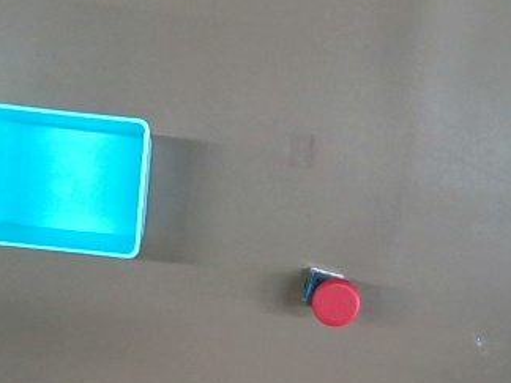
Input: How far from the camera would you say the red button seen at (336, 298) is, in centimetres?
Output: about 48.6 cm
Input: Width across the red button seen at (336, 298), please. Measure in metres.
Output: about 0.039 m
